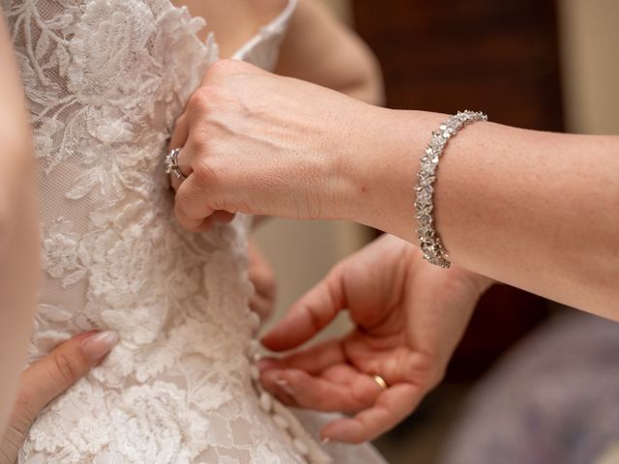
> What's the physical length of the silver bracelet at (428, 180)? A rough figure will do. Answer in a sentence.
The overall length of the silver bracelet at (428, 180) works out to 6 cm.
> From where this photo was taken, how far away is the silver bracelet at (428, 180)? A rough figure will do. Answer in a sentence.
The camera sees the silver bracelet at (428, 180) at a depth of 56 cm.
